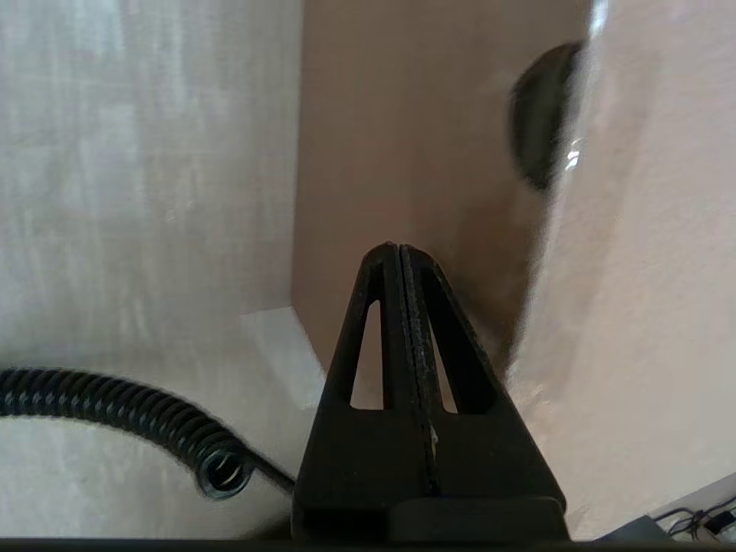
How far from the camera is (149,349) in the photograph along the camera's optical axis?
0.277 meters

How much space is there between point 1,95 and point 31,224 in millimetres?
54

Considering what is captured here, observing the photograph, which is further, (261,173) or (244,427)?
(244,427)

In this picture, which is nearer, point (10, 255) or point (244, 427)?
point (10, 255)

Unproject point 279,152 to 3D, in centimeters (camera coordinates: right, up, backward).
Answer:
(-4.7, 6.5, -26.2)

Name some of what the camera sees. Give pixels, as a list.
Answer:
- coiled black cable (54,398)

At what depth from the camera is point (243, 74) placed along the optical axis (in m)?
0.236

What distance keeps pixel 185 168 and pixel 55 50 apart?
0.228ft

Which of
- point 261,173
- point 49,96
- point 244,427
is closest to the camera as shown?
point 49,96

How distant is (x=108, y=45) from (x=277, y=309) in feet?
0.553

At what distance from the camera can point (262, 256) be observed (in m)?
0.287

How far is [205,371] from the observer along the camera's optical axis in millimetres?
307

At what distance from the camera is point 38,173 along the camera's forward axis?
0.208 m

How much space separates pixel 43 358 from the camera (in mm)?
247

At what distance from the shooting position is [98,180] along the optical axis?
0.221 meters

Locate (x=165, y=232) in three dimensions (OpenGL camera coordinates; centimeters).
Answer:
(-10.3, 2.2, -24.9)

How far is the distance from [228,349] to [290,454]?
0.413ft

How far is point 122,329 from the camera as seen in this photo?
0.855 feet
